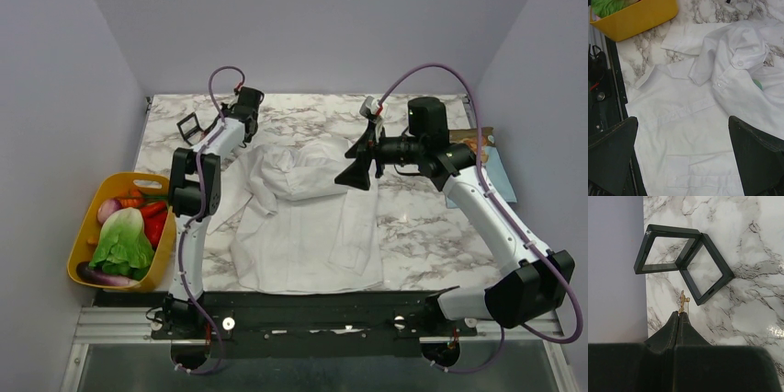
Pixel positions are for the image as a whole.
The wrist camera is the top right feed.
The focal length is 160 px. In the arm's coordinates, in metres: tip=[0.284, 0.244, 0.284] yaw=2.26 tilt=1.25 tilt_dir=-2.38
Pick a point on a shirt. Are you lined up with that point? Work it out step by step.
Shirt: at (691, 98)
Where the gripper would land if lowered vertically: (712, 145)
Gap right in the image ≈ -0.048 m
Gap up in the image ≈ 0.126 m
Image right, in the arm's axes = (cos(yaw), sin(yaw)) = (cos(2.26), sin(2.26)) = (-0.636, 0.772)
Image up, in the arm's axes = (-sin(yaw), cos(yaw)) = (-0.772, -0.636)
Move = gap right * image right + gap up * image up = -0.048 * (-0.636, 0.772) + 0.126 * (-0.772, -0.636) = (-0.067, -0.117) m
Target = tip + move = (0.284, 0.244) + (-0.067, -0.117) = (0.217, 0.127) m
Distance to move = sqrt((-0.067)^2 + (-0.117)^2) = 0.135 m
Lined up (within 0.02 m)? 0.135 >= 0.02, so no
